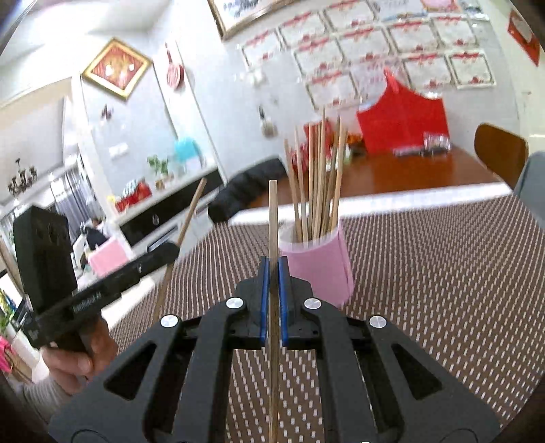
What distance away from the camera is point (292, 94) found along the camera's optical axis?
106.9 centimetres

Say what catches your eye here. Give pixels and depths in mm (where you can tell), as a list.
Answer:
- pink cup (320, 269): 229 mm
- wooden chair (501, 150)

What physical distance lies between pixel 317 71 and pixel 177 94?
1135mm

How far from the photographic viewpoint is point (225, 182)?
161.4cm

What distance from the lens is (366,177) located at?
630 mm

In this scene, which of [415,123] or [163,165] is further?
[163,165]

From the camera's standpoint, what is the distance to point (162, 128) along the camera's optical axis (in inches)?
58.93

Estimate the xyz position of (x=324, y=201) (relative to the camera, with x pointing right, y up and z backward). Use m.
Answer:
(0.067, 0.012, -0.271)

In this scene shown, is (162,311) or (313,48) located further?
(313,48)

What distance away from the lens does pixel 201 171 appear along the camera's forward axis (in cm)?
145.5

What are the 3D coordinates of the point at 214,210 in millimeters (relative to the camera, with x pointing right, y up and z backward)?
(-231, -1, -803)

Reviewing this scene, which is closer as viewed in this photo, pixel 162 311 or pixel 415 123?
pixel 162 311

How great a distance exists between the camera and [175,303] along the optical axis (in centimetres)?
36.9

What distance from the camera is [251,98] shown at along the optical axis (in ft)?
3.916

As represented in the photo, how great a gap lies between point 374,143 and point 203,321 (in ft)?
3.155

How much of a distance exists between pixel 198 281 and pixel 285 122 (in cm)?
104.1

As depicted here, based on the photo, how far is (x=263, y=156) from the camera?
4.481 feet

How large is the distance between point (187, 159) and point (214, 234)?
1.101 meters
